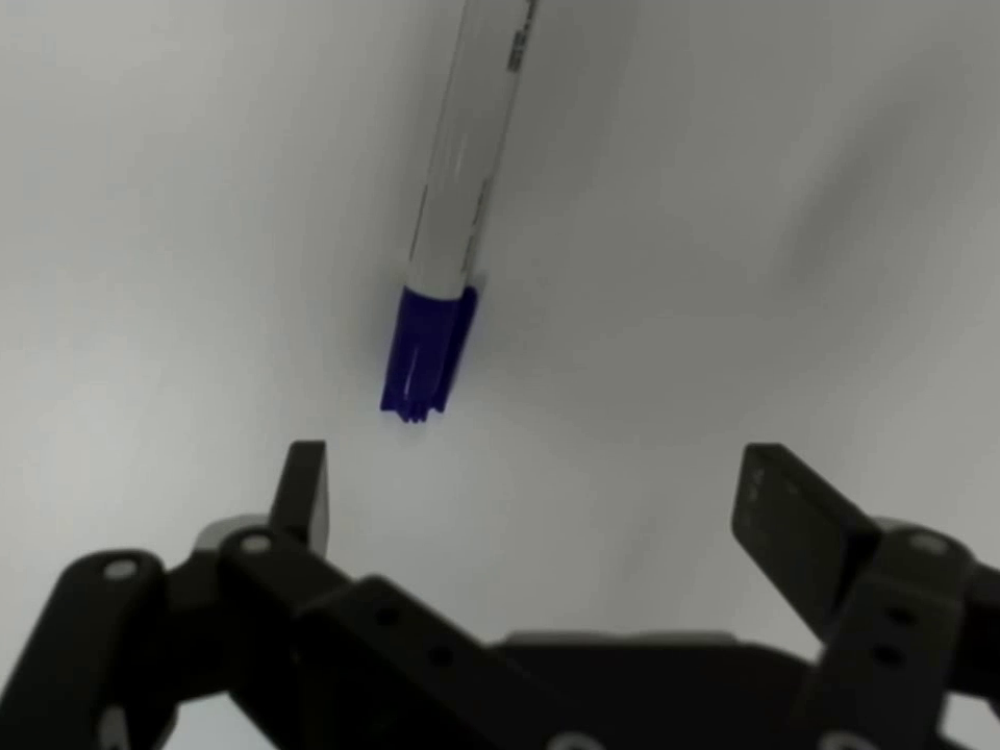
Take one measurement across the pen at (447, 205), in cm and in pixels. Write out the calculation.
Real span ≈ 1.7 cm
Endpoints: (421, 200), (485, 213)
Span in pixels = √((485 − 421)² + (213 − 200)²) = 65 px
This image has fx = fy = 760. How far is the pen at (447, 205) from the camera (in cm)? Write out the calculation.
Distance = focal length × real span / span in pixels = 760 × 1.7 / 65 = 19.9 cm
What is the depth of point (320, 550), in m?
0.141
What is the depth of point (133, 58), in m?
0.183
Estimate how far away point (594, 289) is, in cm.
21.2
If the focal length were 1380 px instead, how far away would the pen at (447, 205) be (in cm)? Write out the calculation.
Distance = focal length × real span / span in pixels = 1380 × 1.7 / 65 = 36.1 cm
